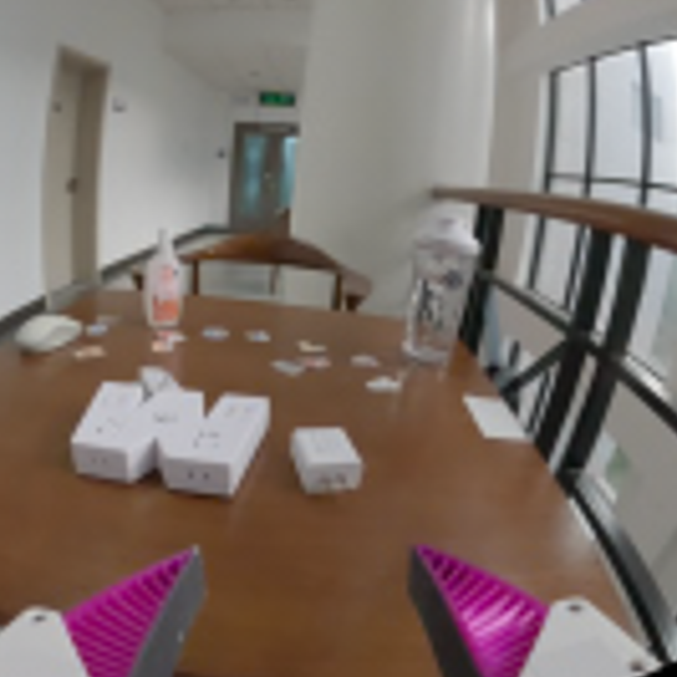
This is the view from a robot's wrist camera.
The range from the camera to point 333,170 is 1.6 meters.
The picture puts point 577,145 at a depth of 5.0 meters.
Measured in 3D, the distance from point 333,170 to point 577,145 is 5.1 meters.
The camera is separated from point 155,180 by 4.6 meters.
Between point 119,251 and point 155,180, the distance is 1.2 meters.
Between point 119,251 and point 506,94, the one more in the foreground is point 119,251.
From where the picture was taken, point 78,552 is about 0.2 meters away.
